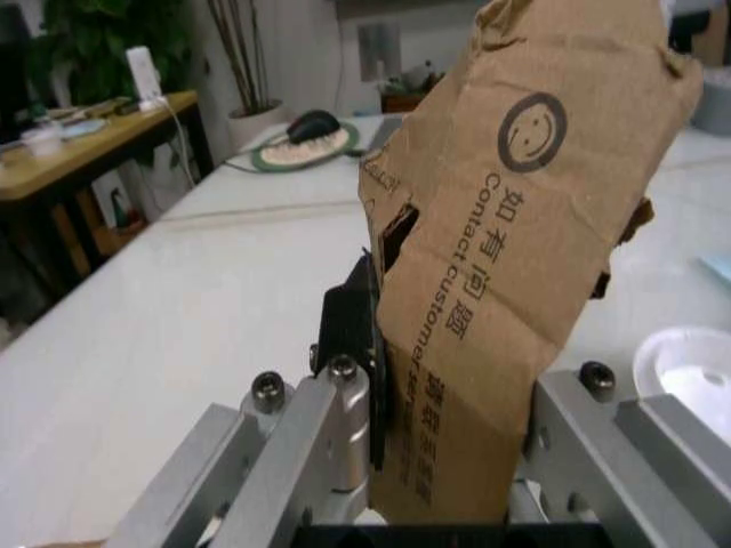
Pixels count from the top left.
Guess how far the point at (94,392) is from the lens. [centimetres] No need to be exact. 33 centimetres.
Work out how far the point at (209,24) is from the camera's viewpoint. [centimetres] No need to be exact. 246 centimetres.
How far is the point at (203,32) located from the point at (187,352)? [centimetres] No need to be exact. 266 centimetres.
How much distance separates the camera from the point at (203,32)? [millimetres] 2486 millimetres.
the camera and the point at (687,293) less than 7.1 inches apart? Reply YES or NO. NO.
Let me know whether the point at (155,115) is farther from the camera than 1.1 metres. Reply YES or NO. YES.
